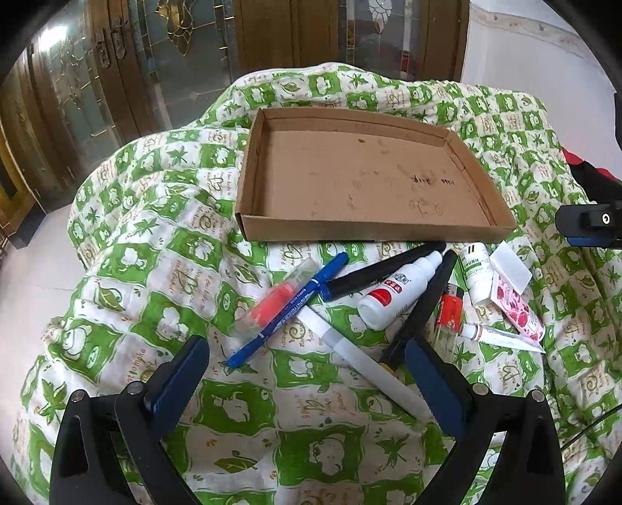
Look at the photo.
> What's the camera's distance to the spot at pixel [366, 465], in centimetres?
Maybe 8.7 centimetres.
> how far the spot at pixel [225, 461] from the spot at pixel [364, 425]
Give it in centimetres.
My estimate is 7.4 centimetres.
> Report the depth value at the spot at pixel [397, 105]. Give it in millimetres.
Roughly 276 millimetres from the viewpoint.
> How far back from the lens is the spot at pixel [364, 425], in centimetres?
10.6 centimetres, roughly.
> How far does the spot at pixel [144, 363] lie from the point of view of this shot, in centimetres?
Close to 9.4 centimetres.
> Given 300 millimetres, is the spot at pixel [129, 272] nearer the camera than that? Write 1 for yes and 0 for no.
1
